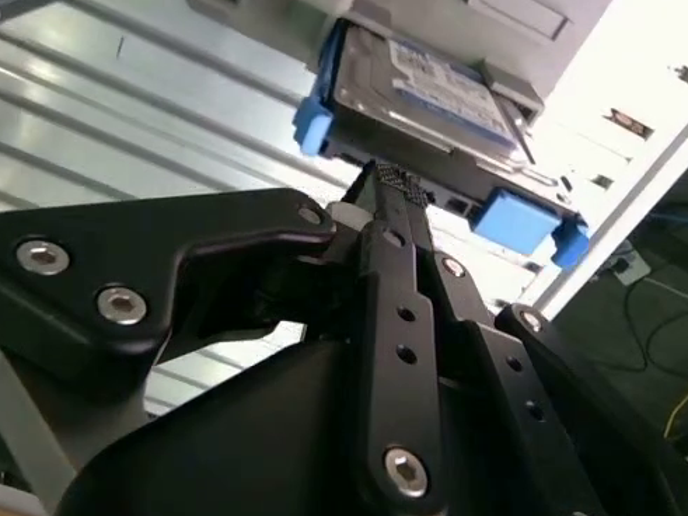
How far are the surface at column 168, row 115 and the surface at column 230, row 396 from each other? Somewhere around 320 mm.
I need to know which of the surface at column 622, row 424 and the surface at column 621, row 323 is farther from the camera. The more distant is the surface at column 621, row 323.
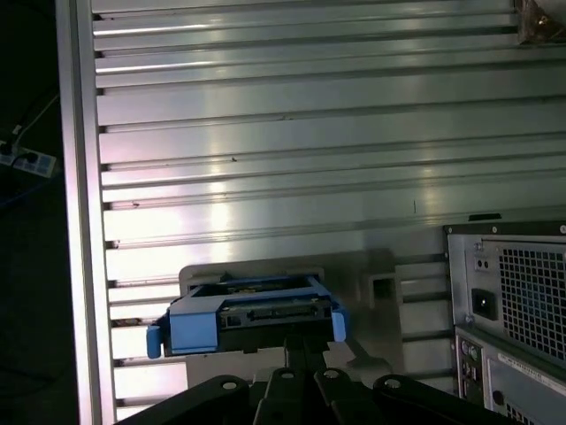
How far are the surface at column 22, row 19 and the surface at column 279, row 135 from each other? Somewhere around 1359 mm.
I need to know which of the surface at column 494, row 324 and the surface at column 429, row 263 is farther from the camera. The more distant is the surface at column 429, row 263.
